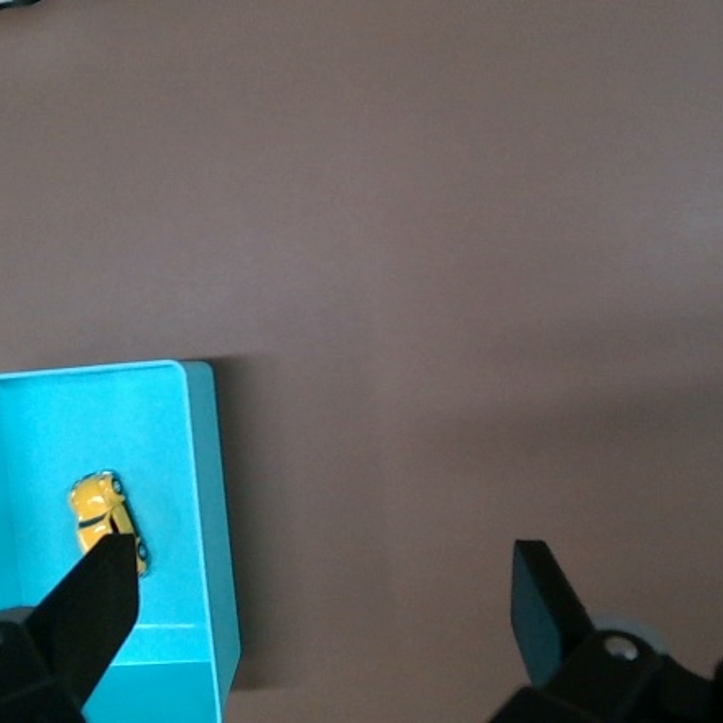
The left-right offset of the bin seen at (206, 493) with respect to the end effector is 13.0 cm to the left.
The forward offset of the bin from the gripper's fingertips along the approach axis is 38.2 cm.
